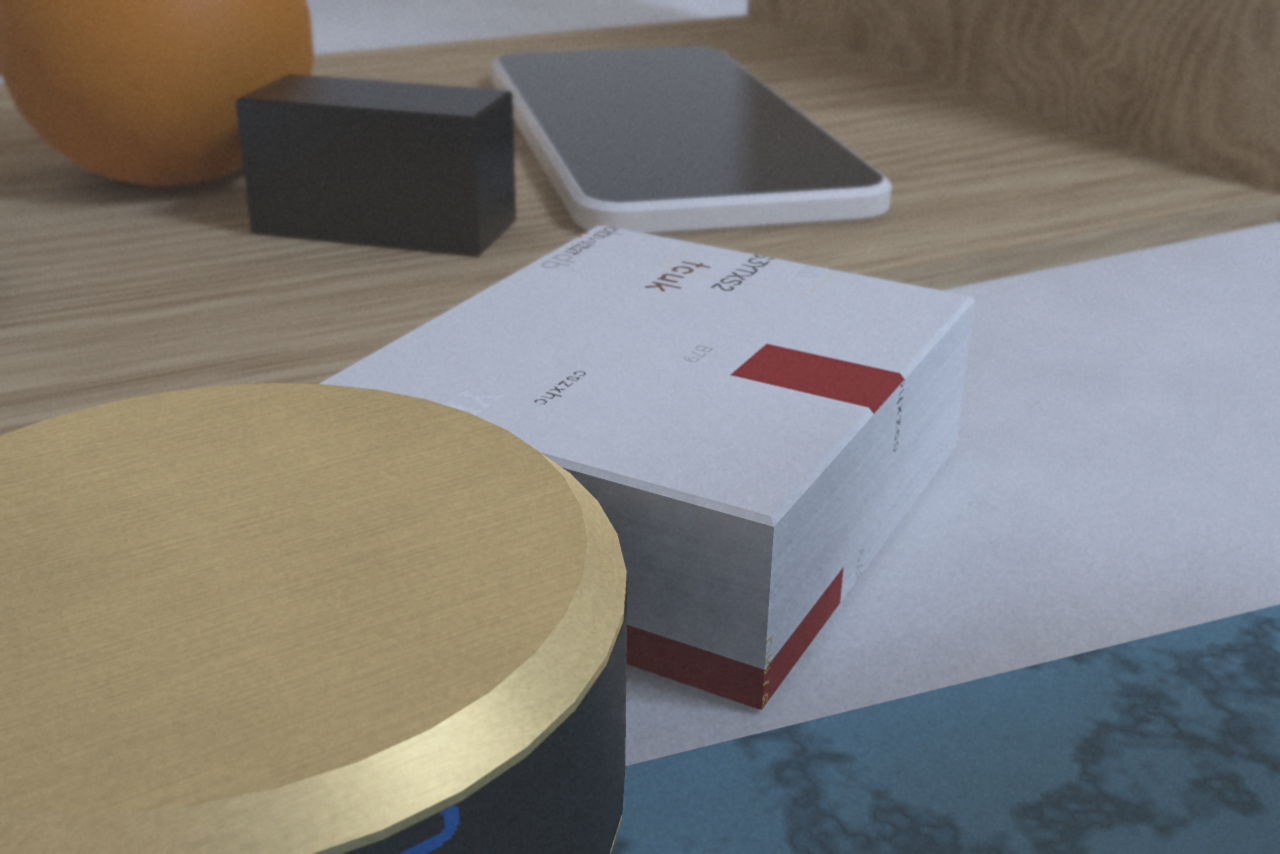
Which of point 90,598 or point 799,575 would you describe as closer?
point 90,598

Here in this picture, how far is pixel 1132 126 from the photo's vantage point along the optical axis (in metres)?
0.382

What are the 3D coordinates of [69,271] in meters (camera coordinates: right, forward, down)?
(-0.118, 0.288, -0.032)

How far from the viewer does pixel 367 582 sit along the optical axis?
135mm

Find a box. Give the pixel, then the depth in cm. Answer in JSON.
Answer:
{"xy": [710, 427], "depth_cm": 18.2}

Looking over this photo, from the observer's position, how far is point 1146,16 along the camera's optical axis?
1.213 feet

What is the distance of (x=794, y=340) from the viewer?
20.7 cm

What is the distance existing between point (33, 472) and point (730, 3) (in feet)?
1.615

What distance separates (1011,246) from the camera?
0.308m

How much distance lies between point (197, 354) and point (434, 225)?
6.5cm

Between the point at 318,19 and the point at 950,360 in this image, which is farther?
the point at 318,19

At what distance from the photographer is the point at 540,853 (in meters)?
0.128

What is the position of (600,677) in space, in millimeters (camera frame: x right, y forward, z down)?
(-4, 131, 24)

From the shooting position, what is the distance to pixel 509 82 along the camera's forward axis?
1.328 ft

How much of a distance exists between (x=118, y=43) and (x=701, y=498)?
19.9 centimetres

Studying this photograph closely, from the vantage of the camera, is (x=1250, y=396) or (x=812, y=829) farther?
(x=1250, y=396)

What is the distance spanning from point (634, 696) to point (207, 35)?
0.197 metres

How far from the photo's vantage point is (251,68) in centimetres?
31.2
